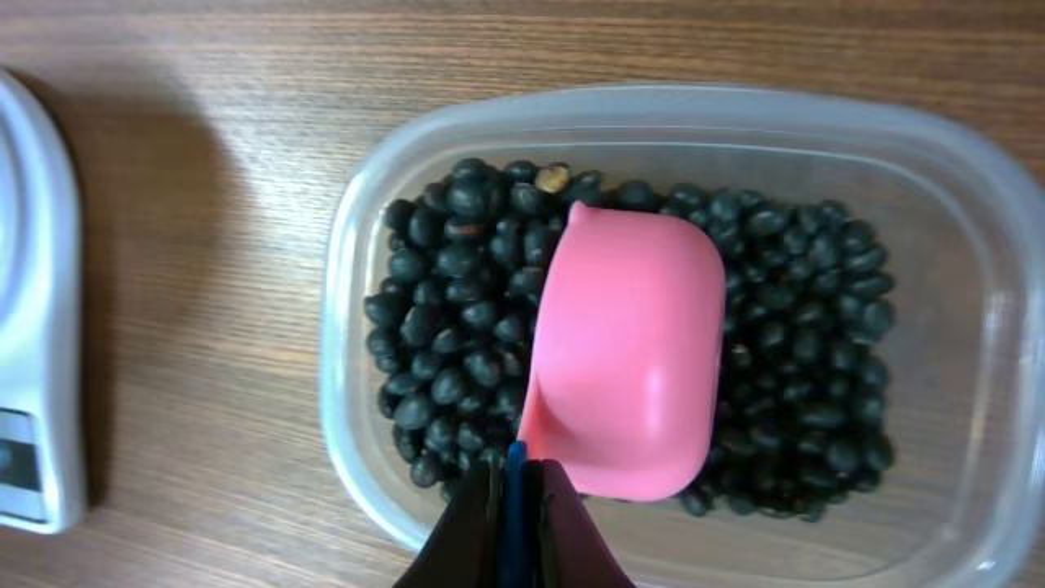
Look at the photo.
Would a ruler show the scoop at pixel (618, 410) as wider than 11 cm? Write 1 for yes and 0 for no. 0
